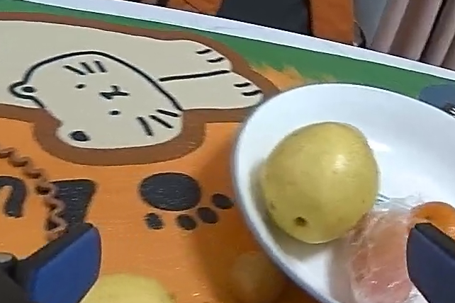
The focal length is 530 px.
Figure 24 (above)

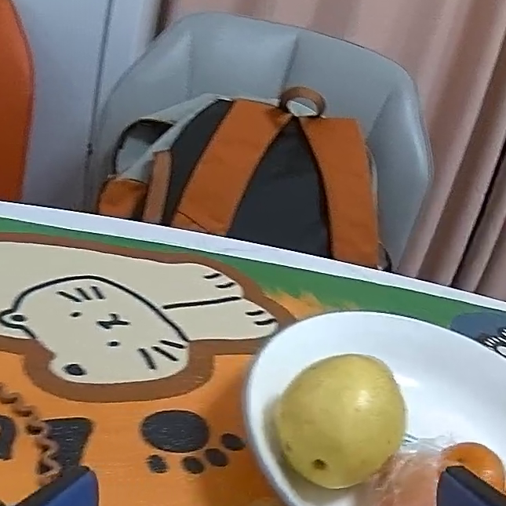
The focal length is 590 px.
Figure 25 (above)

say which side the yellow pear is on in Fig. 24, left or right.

Right

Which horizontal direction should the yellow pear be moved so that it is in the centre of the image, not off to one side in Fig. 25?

Left

